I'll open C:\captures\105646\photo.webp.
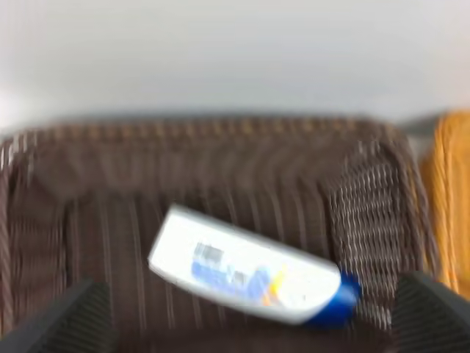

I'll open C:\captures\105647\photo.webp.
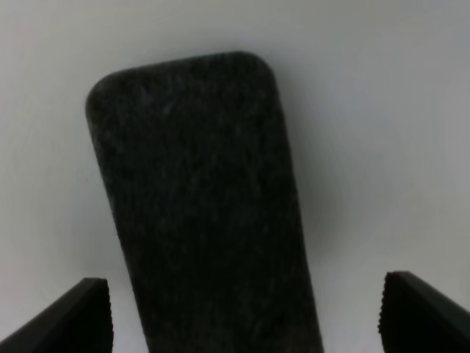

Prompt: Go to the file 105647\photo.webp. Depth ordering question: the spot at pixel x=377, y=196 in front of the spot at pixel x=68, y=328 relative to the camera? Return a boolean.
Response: False

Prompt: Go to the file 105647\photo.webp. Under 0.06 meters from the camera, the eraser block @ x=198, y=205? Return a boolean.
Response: False

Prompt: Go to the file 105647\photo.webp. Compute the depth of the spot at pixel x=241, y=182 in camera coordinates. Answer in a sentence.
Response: The photo places the spot at pixel x=241, y=182 at a depth of 0.112 meters.

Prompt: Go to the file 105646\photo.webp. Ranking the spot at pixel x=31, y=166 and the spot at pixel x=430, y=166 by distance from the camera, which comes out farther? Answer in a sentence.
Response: From the camera's viewpoint, the farther of the spot at pixel x=31, y=166 and the spot at pixel x=430, y=166 is the spot at pixel x=430, y=166.

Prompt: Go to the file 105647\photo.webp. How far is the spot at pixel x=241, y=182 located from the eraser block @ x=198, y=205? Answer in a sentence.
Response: The spot at pixel x=241, y=182 and the eraser block @ x=198, y=205 are 0.012 meters apart.

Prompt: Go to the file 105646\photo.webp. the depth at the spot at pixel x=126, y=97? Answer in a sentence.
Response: Seen from the camera, the spot at pixel x=126, y=97 lies at a depth of 0.323 meters.

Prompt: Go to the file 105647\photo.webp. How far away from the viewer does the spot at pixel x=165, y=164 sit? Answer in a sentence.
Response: The photo places the spot at pixel x=165, y=164 at a depth of 0.108 meters.

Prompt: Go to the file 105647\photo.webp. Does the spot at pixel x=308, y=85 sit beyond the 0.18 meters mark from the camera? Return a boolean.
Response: False

